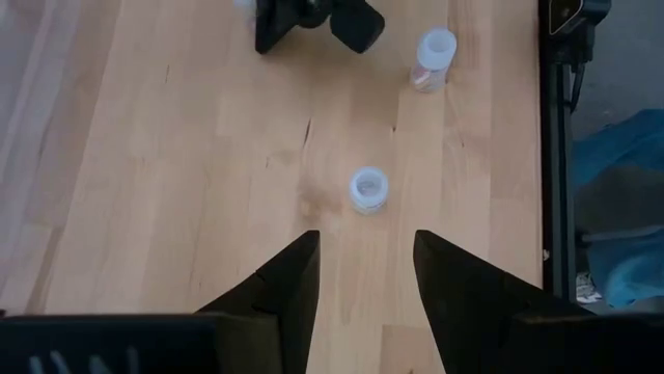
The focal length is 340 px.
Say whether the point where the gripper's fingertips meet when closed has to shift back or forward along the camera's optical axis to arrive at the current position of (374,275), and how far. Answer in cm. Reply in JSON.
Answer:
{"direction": "forward", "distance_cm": 20.9}

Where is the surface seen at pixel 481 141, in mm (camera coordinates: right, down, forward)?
(149, -49, 338)

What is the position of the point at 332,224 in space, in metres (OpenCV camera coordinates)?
(-0.002, 0.034, 0.329)

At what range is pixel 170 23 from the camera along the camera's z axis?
38.0 cm

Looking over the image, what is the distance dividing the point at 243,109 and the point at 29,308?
0.287 metres

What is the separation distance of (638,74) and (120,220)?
111.1 cm

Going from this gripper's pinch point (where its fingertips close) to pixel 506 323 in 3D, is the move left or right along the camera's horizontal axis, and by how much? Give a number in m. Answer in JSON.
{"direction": "right", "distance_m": 0.019}

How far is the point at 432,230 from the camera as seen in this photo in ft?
1.064

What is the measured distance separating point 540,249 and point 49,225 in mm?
490

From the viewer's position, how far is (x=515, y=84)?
348 mm

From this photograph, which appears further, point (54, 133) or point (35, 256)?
point (54, 133)

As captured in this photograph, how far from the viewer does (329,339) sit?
310 millimetres

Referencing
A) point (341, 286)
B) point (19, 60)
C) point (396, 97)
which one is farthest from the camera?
point (19, 60)

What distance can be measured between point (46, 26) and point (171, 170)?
0.790 feet

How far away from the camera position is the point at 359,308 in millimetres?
314

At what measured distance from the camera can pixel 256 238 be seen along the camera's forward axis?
0.330 metres

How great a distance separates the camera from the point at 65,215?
34.3cm

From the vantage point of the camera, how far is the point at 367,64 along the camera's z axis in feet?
1.178

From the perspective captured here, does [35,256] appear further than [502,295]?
Yes

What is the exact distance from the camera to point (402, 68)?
35.7cm

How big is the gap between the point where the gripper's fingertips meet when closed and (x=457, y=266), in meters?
0.036

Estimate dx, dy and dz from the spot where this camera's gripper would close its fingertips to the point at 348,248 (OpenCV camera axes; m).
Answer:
(0.002, 0.037, 0.215)

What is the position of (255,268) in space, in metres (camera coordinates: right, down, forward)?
(-0.077, 0.075, 0.325)

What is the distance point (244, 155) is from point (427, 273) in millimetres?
290

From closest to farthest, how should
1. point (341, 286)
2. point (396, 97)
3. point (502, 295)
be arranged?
point (502, 295)
point (341, 286)
point (396, 97)

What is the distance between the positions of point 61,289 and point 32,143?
6.36 inches
